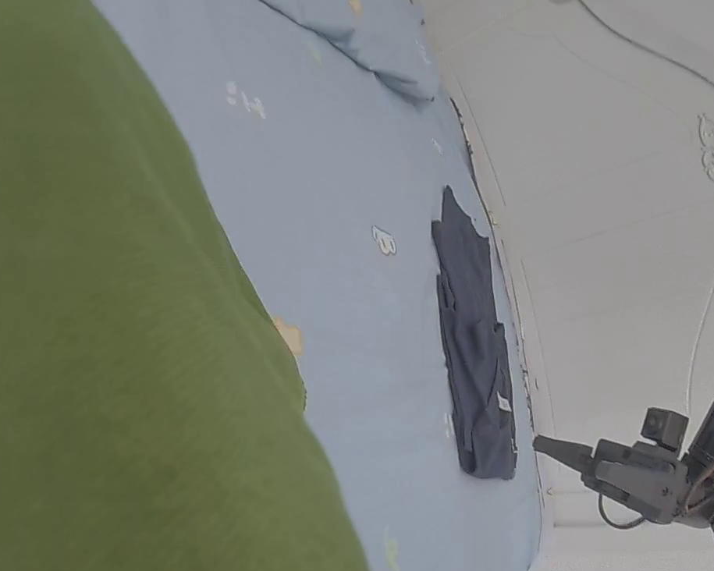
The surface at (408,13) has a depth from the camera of 79.3 cm.
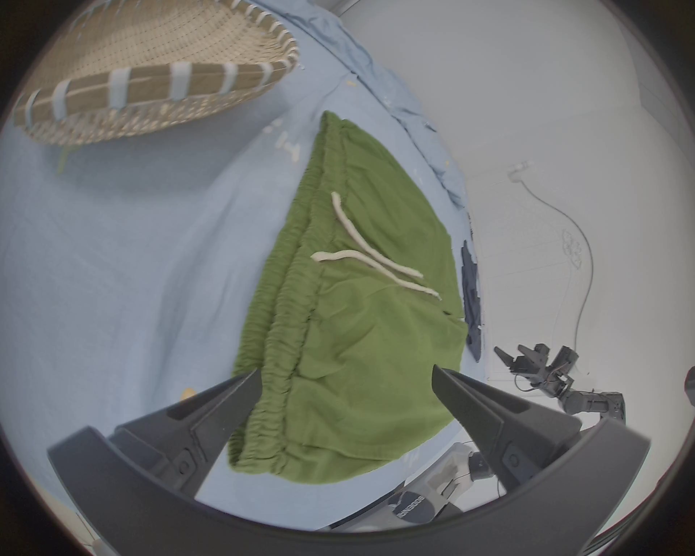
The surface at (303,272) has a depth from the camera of 14.2 cm.
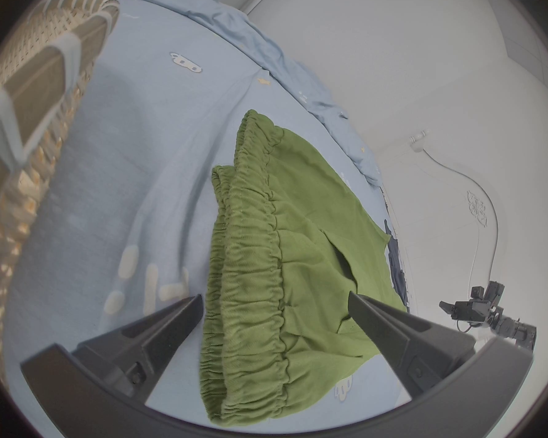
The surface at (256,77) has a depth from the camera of 26.0 cm.
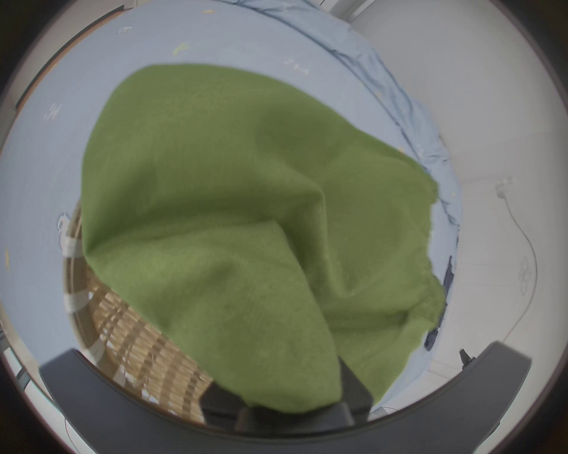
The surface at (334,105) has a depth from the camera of 22.6 cm.
